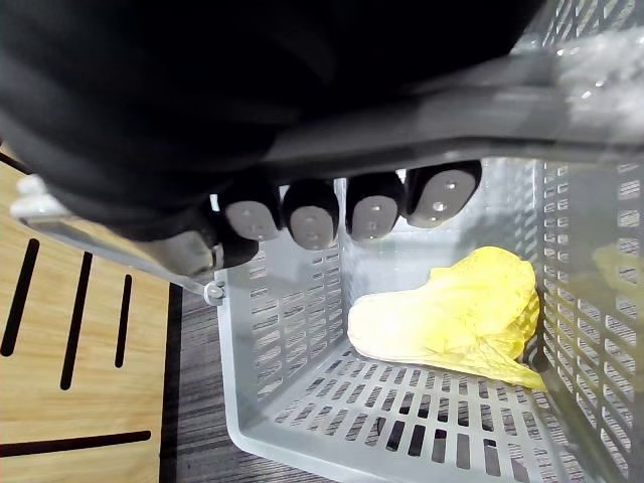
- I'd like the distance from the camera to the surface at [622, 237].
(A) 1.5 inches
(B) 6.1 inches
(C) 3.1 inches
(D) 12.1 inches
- (B) 6.1 inches
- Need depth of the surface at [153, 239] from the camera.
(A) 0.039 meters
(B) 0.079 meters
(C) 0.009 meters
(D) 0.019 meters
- (B) 0.079 meters
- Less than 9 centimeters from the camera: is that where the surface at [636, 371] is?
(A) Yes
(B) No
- (B) No
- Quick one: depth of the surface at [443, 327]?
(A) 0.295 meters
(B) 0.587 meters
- (A) 0.295 meters
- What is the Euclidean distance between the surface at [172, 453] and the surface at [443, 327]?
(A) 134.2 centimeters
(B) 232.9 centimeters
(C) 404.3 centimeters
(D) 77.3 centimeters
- (D) 77.3 centimeters
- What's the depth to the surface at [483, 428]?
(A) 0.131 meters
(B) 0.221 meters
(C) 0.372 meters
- (B) 0.221 meters
